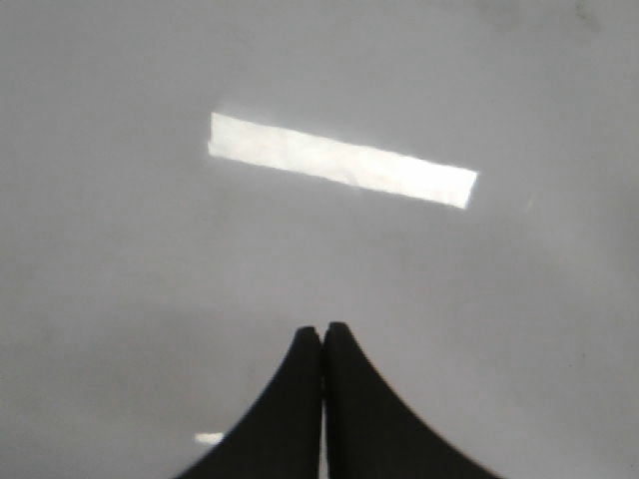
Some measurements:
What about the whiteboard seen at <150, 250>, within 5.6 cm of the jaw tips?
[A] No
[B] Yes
A

